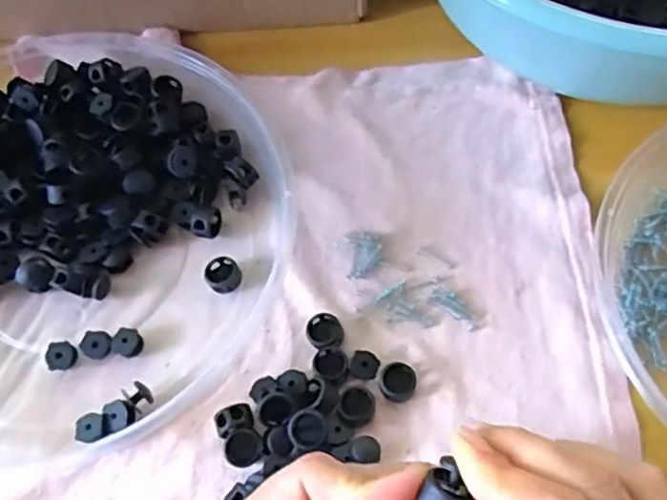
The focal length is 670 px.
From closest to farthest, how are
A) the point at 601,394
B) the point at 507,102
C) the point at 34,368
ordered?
1. the point at 601,394
2. the point at 34,368
3. the point at 507,102

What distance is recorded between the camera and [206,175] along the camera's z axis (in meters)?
0.366

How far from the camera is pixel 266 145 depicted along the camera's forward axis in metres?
0.352

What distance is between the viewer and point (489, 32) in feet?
1.265

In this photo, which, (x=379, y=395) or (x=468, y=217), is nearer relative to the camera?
(x=379, y=395)

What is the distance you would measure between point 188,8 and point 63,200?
0.142 metres

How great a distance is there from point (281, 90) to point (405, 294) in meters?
0.149

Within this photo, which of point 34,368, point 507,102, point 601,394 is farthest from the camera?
point 507,102

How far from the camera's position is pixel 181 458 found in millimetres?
309

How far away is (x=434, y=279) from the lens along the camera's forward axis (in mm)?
335

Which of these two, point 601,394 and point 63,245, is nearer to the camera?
point 601,394

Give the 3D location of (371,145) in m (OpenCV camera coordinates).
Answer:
(0.022, -0.059, 0.376)

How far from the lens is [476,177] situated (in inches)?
14.30

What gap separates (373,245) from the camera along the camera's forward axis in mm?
342

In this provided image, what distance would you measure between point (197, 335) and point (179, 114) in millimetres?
124

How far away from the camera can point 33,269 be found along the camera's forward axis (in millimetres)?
344

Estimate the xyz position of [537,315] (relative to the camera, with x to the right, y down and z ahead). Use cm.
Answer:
(10.1, 3.2, 32.5)

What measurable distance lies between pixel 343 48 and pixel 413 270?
0.183 m

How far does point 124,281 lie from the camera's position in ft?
1.155

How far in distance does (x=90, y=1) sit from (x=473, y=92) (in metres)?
0.231

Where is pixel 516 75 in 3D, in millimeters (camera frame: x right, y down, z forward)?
(108, -103, 389)

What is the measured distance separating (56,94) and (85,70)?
0.069 feet

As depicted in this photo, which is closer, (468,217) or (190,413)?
(190,413)
